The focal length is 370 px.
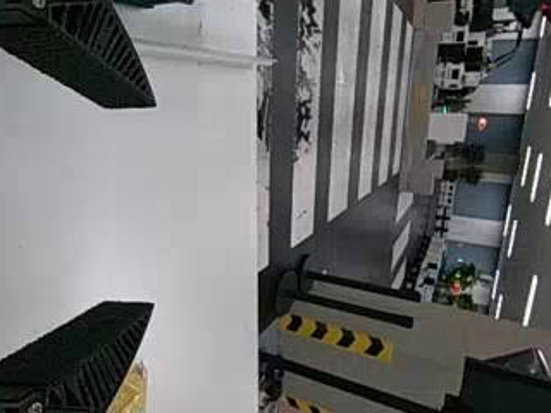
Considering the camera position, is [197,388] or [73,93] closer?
[73,93]

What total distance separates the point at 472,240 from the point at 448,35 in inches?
334.73

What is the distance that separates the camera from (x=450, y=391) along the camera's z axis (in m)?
2.20

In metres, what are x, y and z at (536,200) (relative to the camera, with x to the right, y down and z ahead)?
(6.140, -0.141, 8.519)

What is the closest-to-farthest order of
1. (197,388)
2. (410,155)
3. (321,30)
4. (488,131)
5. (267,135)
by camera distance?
(197,388)
(267,135)
(321,30)
(410,155)
(488,131)

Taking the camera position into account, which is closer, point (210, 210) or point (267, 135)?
point (210, 210)

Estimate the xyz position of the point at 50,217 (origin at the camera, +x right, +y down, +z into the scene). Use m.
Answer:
(-0.199, 0.010, 0.335)

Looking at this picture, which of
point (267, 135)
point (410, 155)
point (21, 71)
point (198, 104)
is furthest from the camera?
point (410, 155)

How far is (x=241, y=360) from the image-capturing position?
67.4cm

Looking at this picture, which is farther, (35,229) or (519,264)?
(519,264)

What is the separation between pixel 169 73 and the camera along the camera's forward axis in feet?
1.42

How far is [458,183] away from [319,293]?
12.30m

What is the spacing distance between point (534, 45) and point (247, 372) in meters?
14.93

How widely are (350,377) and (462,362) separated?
0.72 metres

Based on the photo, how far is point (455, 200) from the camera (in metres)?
13.74

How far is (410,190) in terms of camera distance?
637.1 cm

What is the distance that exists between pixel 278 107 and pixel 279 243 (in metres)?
0.88

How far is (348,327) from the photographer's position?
100.21 inches

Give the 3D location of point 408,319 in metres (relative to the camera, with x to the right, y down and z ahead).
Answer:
(0.815, 0.690, 2.249)

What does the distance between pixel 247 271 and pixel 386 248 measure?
5855mm

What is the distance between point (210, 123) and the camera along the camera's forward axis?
1.678 feet

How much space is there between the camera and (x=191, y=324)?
53.3 cm

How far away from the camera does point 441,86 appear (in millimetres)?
8141
